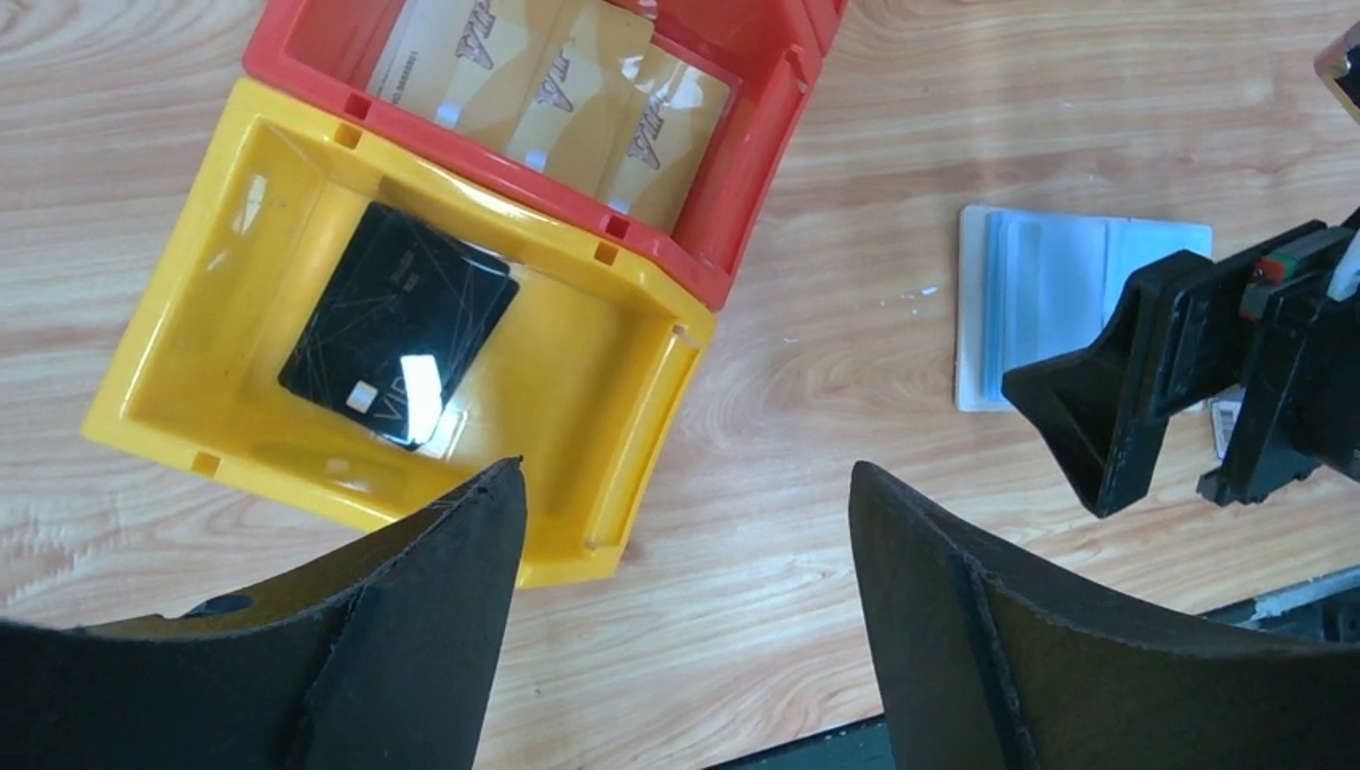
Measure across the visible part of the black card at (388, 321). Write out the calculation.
Actual size ≈ 6.5 cm
Edges: (326, 289), (471, 365)
Size in the image = √((471 - 326)² + (365 - 289)²) = 164 px
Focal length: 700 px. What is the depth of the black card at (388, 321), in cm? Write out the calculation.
Depth = focal length · actual size / size in the image = 700 · 6.5 / 164 = 27.7 cm
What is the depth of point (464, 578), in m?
0.11
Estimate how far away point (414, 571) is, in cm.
8.8
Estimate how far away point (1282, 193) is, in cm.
40.0
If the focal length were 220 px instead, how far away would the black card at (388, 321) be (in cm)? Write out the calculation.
Depth = focal length · actual size / size in the image = 220 · 6.5 / 164 = 8.7 cm
